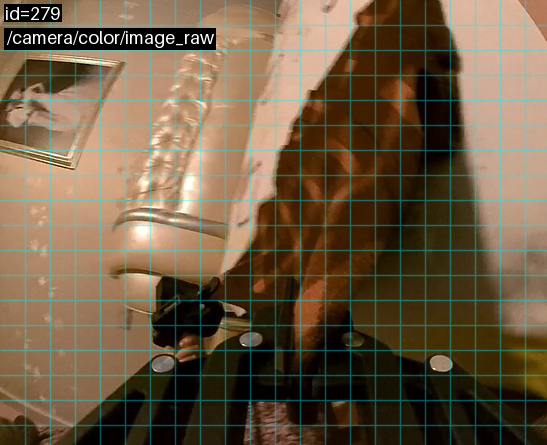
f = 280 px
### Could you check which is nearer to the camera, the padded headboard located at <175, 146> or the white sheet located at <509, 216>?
the white sheet

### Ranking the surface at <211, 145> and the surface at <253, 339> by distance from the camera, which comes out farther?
the surface at <211, 145>

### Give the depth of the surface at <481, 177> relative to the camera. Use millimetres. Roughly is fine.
about 133 millimeters

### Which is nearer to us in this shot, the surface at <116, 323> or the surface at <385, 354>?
the surface at <385, 354>

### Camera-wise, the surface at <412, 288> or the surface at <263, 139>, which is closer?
the surface at <412, 288>

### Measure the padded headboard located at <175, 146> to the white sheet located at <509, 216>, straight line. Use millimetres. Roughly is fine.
about 1468 millimeters

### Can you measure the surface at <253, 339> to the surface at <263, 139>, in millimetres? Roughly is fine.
about 944 millimeters

